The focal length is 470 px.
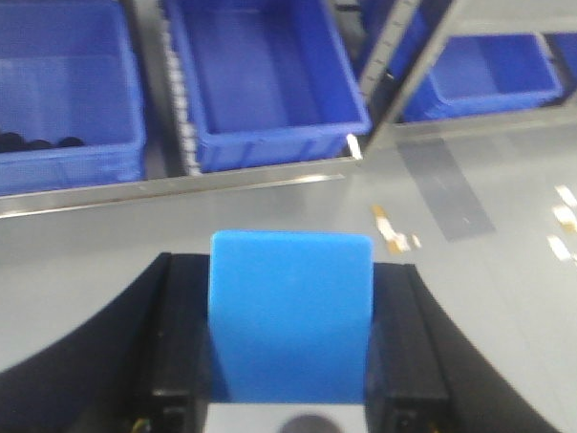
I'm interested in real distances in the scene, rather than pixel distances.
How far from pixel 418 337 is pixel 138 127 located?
0.840 metres

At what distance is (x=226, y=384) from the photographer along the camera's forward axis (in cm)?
10.7

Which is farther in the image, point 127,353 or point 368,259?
point 368,259

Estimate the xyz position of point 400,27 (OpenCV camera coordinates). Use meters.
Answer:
(0.212, -0.357, 0.884)

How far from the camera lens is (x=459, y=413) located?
0.069 metres

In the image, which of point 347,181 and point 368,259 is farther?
point 347,181

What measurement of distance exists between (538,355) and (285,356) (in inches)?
48.07

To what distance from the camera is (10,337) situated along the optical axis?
3.098ft

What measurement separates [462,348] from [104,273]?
1147 mm

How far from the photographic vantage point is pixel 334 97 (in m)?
1.019

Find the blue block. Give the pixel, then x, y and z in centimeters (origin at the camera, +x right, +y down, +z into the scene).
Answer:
(290,318), at (0.0, 2.2, 10.2)

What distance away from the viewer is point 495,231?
1.347m

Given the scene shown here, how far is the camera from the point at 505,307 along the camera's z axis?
1209 millimetres

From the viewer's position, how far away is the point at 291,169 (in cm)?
111.9

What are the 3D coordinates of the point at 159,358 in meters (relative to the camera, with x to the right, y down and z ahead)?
(-0.023, 0.025, 0.083)

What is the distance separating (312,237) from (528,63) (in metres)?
1.474

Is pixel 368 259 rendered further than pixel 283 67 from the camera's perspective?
No

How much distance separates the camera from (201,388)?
84 millimetres
